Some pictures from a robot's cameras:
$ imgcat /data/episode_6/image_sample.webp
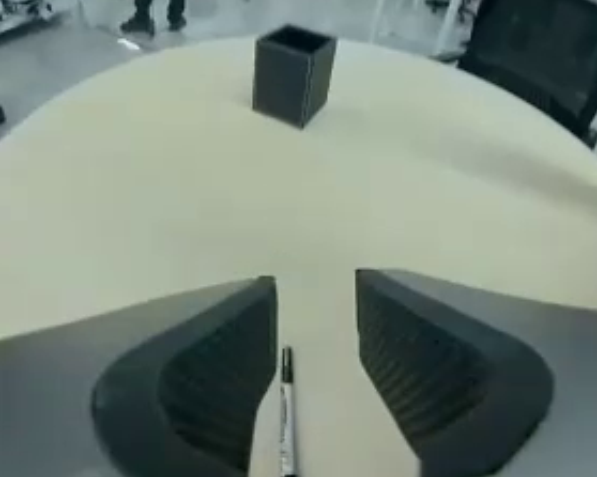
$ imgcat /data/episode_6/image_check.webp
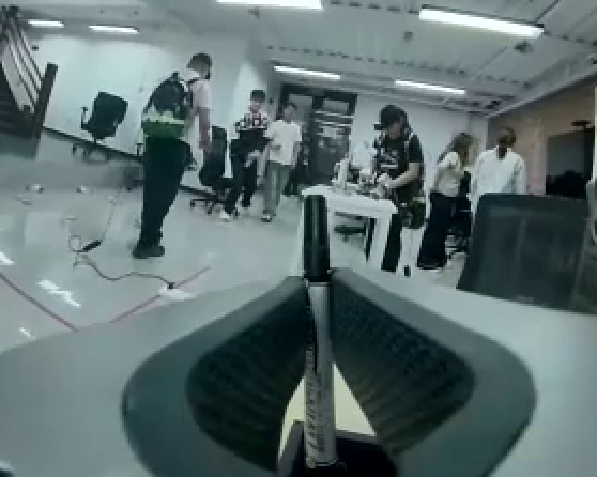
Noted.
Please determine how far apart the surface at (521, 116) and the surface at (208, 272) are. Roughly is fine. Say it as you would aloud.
five hundred seventeen centimetres

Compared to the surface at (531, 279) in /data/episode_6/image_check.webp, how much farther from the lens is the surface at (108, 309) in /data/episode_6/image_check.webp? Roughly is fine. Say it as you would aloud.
ninety-six centimetres

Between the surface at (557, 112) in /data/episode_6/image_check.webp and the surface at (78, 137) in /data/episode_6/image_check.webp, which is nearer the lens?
the surface at (557, 112) in /data/episode_6/image_check.webp

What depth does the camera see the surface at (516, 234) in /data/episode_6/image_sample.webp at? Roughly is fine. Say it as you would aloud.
thirty-seven centimetres

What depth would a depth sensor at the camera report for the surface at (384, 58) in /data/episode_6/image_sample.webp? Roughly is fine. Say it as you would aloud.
fifty-nine centimetres

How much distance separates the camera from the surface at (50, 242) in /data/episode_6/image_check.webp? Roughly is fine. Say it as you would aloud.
two hundred sixteen centimetres

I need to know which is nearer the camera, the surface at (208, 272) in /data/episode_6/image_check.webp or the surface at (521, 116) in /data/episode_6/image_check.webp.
the surface at (208, 272) in /data/episode_6/image_check.webp

